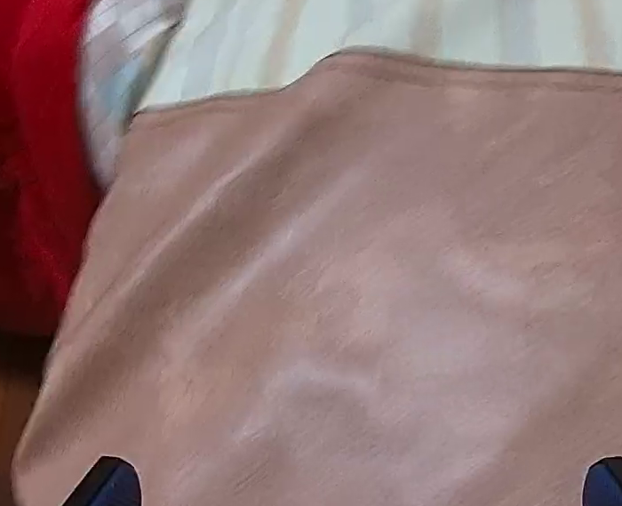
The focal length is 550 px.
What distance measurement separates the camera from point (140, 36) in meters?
0.29

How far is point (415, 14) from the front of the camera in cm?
23.8

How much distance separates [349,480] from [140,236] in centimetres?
13.8

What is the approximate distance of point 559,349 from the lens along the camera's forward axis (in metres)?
0.16

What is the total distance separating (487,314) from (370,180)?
0.07 m

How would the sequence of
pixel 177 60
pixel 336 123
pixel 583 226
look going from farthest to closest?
pixel 177 60, pixel 336 123, pixel 583 226

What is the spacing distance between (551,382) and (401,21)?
175 millimetres

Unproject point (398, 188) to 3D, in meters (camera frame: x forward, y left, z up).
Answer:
(0.204, -0.033, 0.025)

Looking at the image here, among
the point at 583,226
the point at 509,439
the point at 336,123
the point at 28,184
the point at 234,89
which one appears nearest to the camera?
the point at 509,439

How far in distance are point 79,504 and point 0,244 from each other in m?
0.38

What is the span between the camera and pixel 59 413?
20.3cm

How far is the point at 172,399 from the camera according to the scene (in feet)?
0.64

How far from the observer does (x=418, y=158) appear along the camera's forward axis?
0.21 metres

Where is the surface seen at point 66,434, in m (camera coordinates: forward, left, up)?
(0.200, 0.103, -0.072)

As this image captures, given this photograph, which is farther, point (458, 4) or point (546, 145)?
point (458, 4)

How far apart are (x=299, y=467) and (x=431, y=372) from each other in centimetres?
5.4

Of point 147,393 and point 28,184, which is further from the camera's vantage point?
point 28,184

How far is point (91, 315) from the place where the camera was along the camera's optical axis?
0.711 feet

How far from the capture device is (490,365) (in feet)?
0.54

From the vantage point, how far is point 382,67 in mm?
228

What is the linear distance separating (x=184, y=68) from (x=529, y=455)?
0.25 meters

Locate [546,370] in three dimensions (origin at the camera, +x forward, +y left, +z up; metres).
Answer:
(0.159, -0.075, -0.037)

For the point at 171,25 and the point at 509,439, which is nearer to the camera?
the point at 509,439
